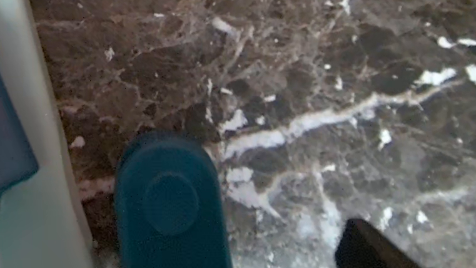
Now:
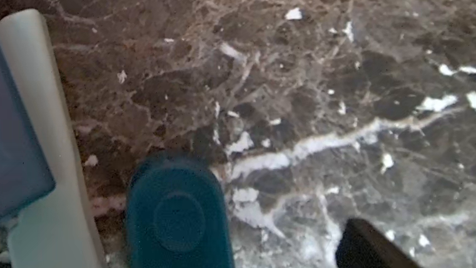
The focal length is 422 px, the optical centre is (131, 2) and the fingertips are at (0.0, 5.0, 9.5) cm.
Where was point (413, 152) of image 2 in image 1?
[411, 127]
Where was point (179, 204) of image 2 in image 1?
[170, 185]
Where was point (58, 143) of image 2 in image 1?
[42, 124]
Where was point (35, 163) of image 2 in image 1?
[17, 146]
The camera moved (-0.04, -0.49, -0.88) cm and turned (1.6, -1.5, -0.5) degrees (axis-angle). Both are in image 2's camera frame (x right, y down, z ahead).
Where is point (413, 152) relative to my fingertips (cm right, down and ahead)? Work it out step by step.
In image 1: (411, 127)
Lens distortion: small
Without the rotation = (411, 127) rotated by (-1.6, 1.5, 0.5) degrees = (429, 145)
Parallax in x = 429 - 413 = 16 px
Pixels from centre = 429 - 131 = 298 px
Depth = (focal length * move right - pixels from centre * move ahead) / parallax = (422 * (-0.04) - 298 * (-0.88)) / 16 = (-16.88 - (-262.24)) / 16 = 245.36 / 16 = 15.3 cm
Right of the camera ~ 10.3 cm
Down from the camera ~ 5.1 cm
Offset = (right, down, depth) - fingertips = (10.3, 5.1, 15.3) - (0.0, 5.0, 9.5) = (10.3, 0.1, 5.8) cm
Between the fingers? no
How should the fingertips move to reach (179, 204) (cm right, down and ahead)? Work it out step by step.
In image 1: (170, 185)
Lens distortion: small
Without the rotation = (170, 185) rotated by (-1.6, 1.5, 0.5) degrees = (180, 200)
Parallax in y = 200 - 204 = -4 px, too small to triangulate
Estimated depth ~ 12.9 cm
Right of the camera ~ 1.5 cm
Down from the camera ~ 5.8 cm
Offset = (right, down, depth) - fingertips = (1.5, 5.8, 12.9) - (0.0, 5.0, 9.5) = (1.5, 0.8, 3.4) cm
Between the fingers? no
